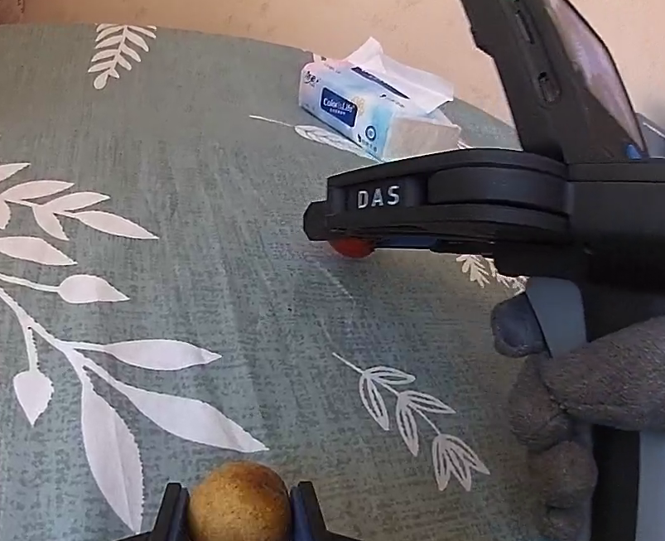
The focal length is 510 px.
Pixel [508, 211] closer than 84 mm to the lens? no
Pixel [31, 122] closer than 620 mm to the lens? yes
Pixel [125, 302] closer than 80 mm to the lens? no
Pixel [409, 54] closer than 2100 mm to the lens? yes
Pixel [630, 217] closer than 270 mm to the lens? yes
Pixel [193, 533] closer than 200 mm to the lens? yes
